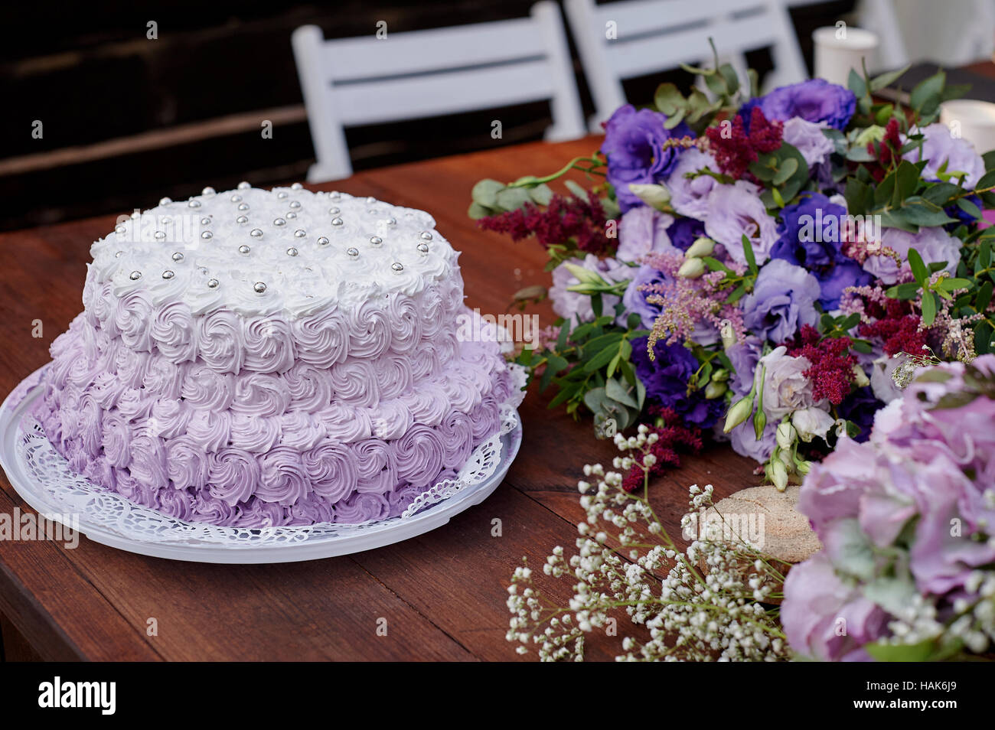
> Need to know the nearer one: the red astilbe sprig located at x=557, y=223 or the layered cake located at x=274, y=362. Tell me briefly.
The layered cake is in front.
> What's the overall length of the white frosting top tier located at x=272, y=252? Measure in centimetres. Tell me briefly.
Approximately 22.8 cm.
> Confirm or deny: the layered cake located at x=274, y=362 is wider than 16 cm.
yep
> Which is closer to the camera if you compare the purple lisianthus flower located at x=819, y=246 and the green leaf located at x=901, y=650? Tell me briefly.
Should be the green leaf.
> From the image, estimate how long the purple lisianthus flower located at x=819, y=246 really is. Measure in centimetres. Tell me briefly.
Somewhere around 7.0 cm.
